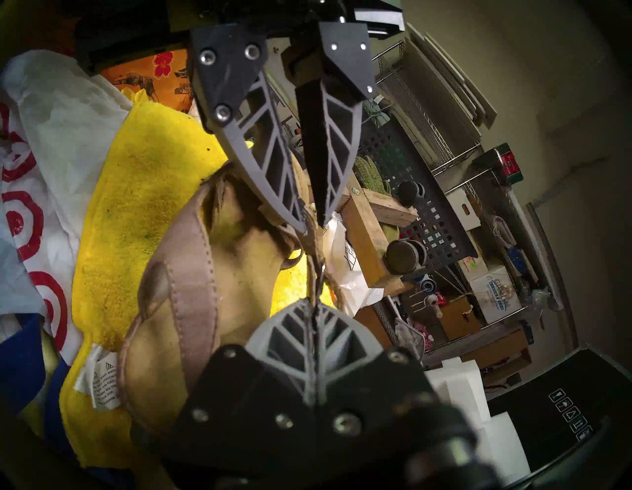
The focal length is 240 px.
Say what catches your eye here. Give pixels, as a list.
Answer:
- sandal (191, 273)

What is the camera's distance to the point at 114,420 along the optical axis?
0.276 ft

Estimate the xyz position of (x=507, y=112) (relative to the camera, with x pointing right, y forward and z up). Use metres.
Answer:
(1.819, 1.901, 1.174)

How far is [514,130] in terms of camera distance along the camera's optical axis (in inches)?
74.96

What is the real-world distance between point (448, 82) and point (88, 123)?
2.459 metres

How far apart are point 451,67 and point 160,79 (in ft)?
7.356

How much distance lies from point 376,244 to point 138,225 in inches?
11.26

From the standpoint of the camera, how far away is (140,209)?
0.477 feet

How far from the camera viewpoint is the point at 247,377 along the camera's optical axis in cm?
6.5

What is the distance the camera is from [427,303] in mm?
1919

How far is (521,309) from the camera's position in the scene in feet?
5.719

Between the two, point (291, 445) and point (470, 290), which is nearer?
point (291, 445)

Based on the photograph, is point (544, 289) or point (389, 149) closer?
point (389, 149)

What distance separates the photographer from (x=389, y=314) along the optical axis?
1.753 m

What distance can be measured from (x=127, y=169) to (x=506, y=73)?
302.4 centimetres

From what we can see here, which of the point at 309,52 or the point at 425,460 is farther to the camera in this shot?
the point at 309,52

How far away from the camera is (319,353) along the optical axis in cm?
8.2

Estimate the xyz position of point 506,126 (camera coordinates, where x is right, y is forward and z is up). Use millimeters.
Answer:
(1793, 1926, 1041)
